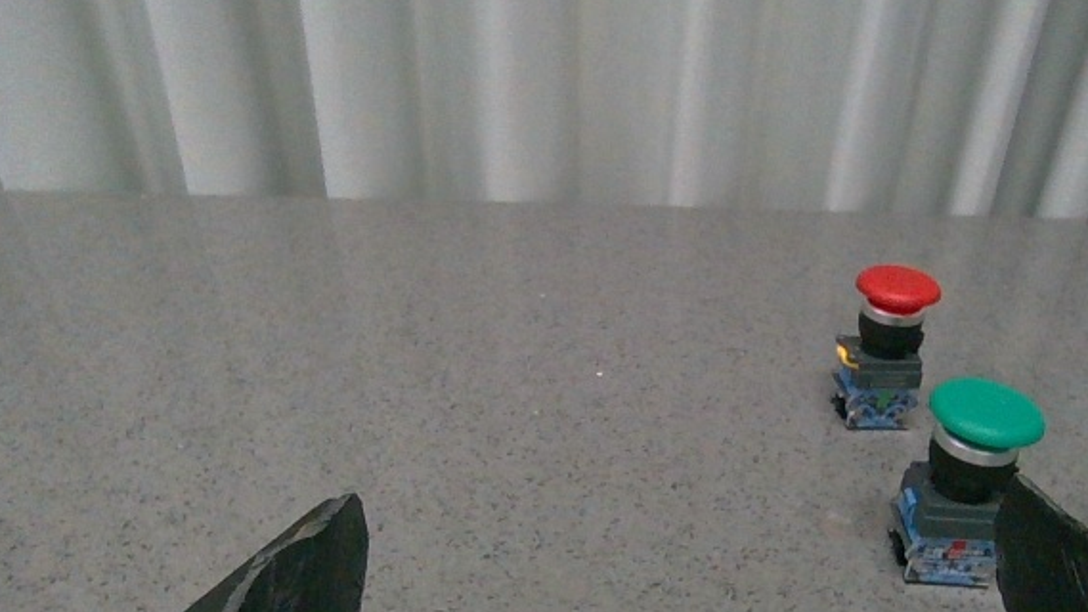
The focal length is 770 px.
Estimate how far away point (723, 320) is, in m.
0.476
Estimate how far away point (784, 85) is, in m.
0.629
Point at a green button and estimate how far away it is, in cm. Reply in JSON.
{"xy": [983, 412], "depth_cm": 25.5}
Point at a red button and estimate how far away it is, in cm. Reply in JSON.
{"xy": [897, 291], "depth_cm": 34.0}
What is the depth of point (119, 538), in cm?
29.7
